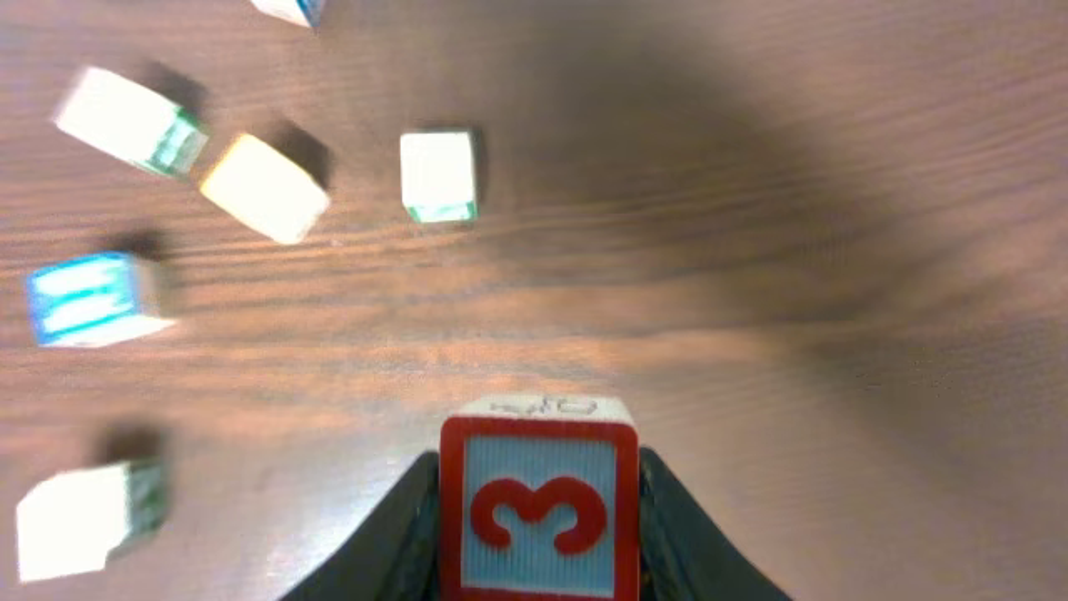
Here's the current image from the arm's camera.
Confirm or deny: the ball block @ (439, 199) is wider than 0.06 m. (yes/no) No.
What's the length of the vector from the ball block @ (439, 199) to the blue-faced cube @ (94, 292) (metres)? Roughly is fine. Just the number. 0.15
